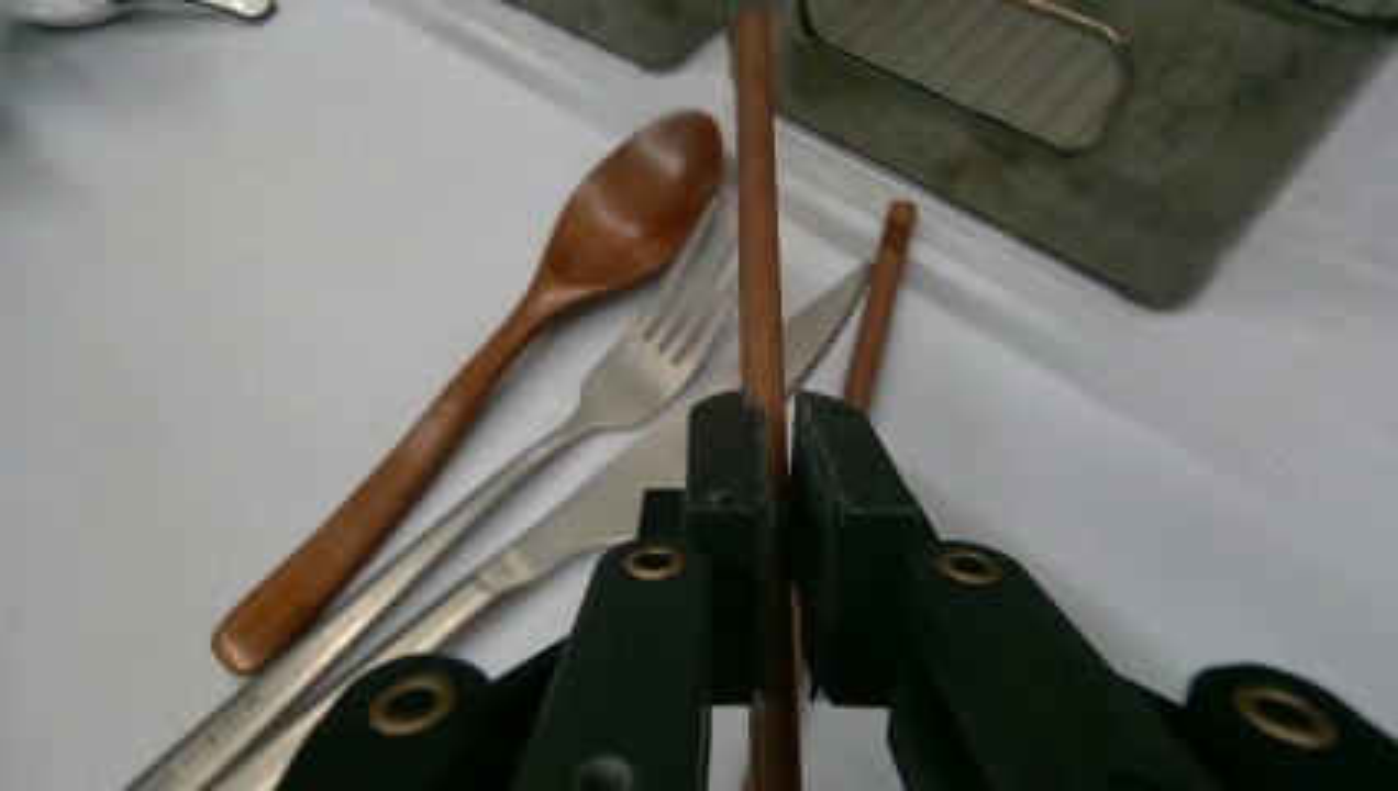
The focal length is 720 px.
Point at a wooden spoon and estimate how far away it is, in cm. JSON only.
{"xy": [638, 202], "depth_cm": 19.7}
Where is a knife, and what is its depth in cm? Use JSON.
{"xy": [588, 522], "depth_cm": 16.6}
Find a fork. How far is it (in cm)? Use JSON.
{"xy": [647, 367], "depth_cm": 18.5}
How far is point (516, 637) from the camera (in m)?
0.158
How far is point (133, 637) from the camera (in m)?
0.169
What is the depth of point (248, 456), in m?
0.191
